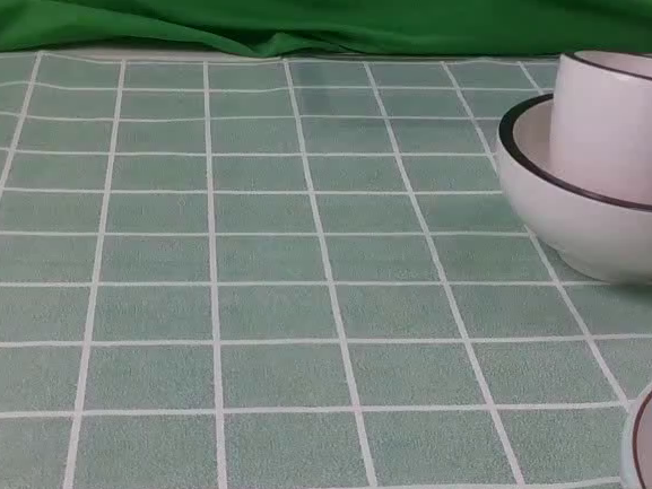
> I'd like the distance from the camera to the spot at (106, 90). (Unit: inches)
Roughly 21.8in.
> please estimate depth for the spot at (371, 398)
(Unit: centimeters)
Roughly 34.9cm.
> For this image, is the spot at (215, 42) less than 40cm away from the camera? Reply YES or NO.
NO.
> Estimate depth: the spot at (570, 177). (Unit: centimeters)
Roughly 40.7cm.
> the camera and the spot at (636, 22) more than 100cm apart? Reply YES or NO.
NO.
